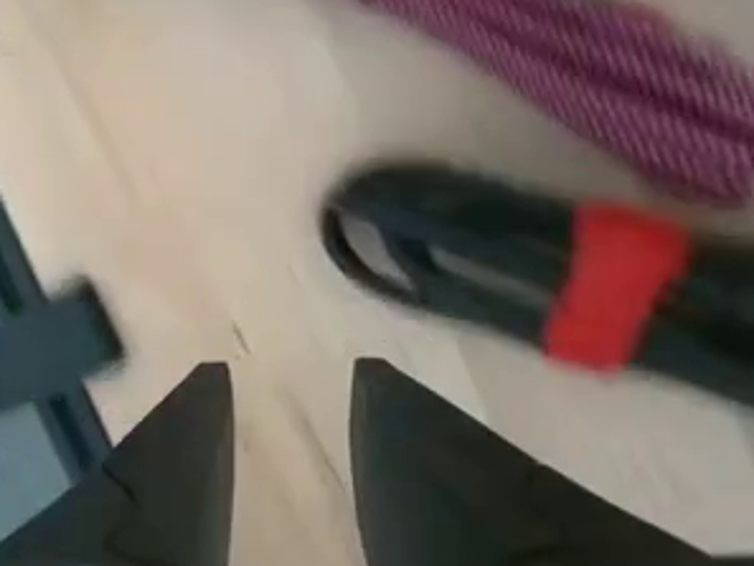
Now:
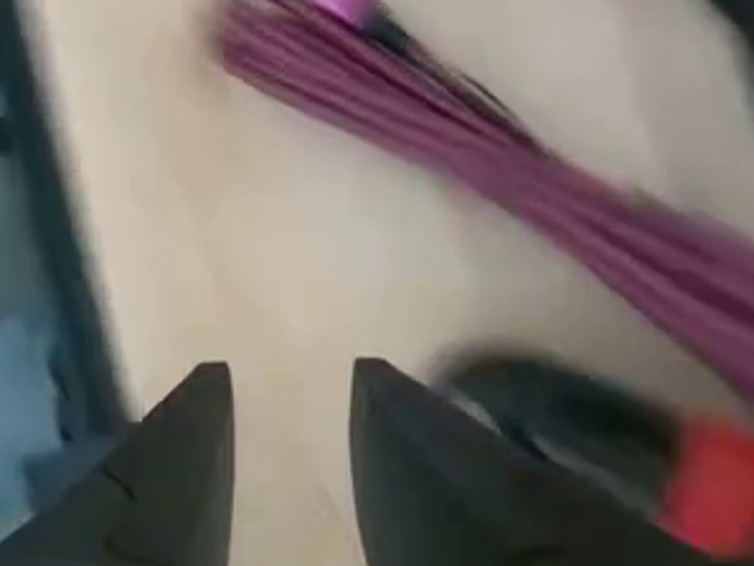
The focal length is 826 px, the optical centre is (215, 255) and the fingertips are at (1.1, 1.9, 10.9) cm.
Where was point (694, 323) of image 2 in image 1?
[580, 105]
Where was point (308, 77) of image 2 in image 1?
out of view
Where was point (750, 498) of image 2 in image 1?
[645, 279]
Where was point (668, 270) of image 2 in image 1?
[547, 50]
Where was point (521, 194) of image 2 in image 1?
out of view
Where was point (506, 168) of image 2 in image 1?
out of view
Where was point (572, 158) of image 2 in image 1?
out of view
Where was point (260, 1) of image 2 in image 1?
out of view
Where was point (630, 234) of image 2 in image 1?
[507, 17]
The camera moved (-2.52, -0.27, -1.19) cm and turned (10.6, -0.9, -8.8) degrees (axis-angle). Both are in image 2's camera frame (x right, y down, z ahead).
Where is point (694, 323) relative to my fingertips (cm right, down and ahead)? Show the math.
Match in image 1: (580, 105)
Lens distortion: small
Corrected for the turn = (580, 105) rotated by (-10.6, 0.9, 8.8) degrees = (599, 316)
Shift in x = 599 - 694 = -95 px
Pixels from centre = 599 - 215 = 384 px
Depth = (focal length * move right - pixels from centre * move ahead) / shift = (826 * (-2.52) - 384 * (-1.19)) / (-95) = (-2081.52 - (-456.96)) / (-95) = -1624.56 / (-95) = 17.1 cm
Right of the camera = (x - centre x) * depth / focal length = (694 - 215) * 17.1 / 826 = 9.9 cm
Down from the camera = (y - centre y) * depth / focal length = (323 - 255) * 17.1 / 826 = 1.4 cm
Offset = (right, down, depth) - fingertips = (9.9, 1.4, 17.1) - (1.1, 1.9, 10.9) = (8.8, -0.5, 6.2) cm
Is that point where the fingertips would close? no
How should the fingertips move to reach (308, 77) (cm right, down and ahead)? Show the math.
Match in image 1: out of view, so can't triangulate
Estimated depth: about 20.0 cm
Right of the camera = (x - centre x) * depth / focal length = (308 - 215) * 20.0 / 826 = 2.3 cm
Down from the camera = (y - centre y) * depth / focal length = (77 - 255) * 20.0 / 826 = -4.3 cm
Offset = (right, down, depth) - fingertips = (2.3, -4.3, 20.0) - (1.1, 1.9, 10.9) = (1.2, -6.2, 9.1) cm
Is that point where the fingertips would close? no
